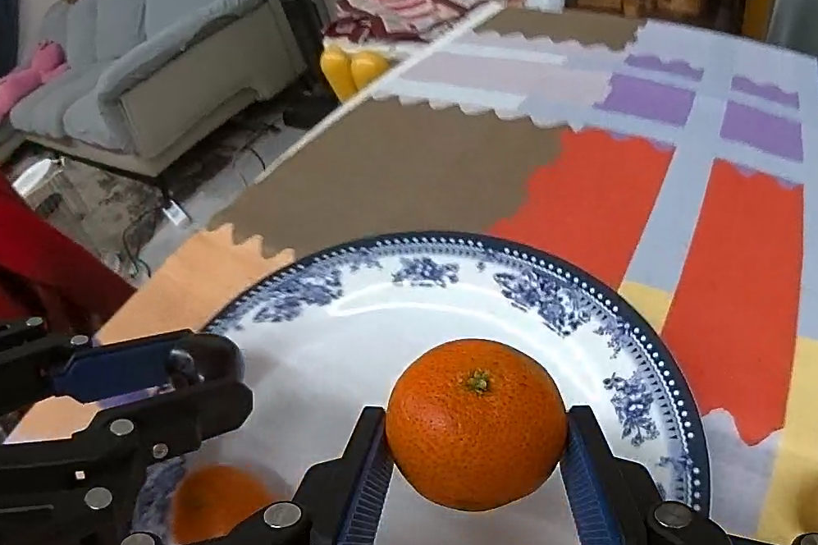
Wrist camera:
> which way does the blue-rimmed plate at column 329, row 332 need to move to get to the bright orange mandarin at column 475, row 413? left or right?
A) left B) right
B
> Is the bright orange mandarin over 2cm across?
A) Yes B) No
A
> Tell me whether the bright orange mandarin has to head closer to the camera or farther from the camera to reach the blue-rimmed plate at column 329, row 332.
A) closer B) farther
B
